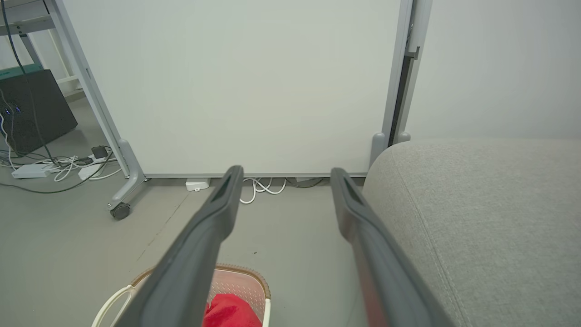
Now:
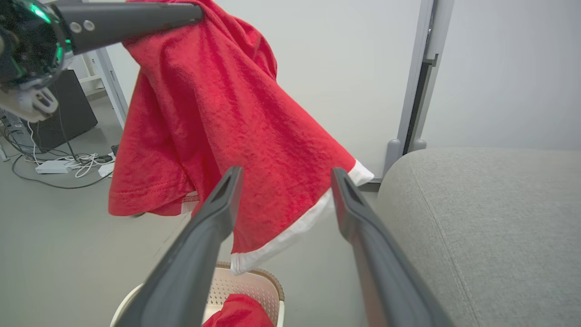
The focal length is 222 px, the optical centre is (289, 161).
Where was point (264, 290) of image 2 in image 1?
[250, 289]
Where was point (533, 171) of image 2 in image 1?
[513, 160]
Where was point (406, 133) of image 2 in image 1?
[390, 127]
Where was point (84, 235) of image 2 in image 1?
[64, 241]
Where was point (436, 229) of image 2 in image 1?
[419, 219]
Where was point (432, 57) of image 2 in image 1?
[414, 50]
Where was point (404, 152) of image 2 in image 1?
[388, 146]
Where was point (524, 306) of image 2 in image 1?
[507, 294]
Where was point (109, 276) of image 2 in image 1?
[91, 282]
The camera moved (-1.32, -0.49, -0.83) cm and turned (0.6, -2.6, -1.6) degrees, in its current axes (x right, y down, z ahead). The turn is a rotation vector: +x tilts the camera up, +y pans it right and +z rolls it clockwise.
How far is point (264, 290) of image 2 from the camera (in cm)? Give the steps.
Match in image 1: (250, 289)
Lens distortion: small
Without the rotation = (250, 289) rotated by (-0.6, 2.6, 1.6) degrees = (257, 290)
Parallax in x = 257 - 264 = -7 px, too small to triangulate
Depth ≈ 45.6 cm
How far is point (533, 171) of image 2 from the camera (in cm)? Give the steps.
Match in image 1: (513, 160)
Lens distortion: too large to triangulate
Depth ≈ 33.5 cm
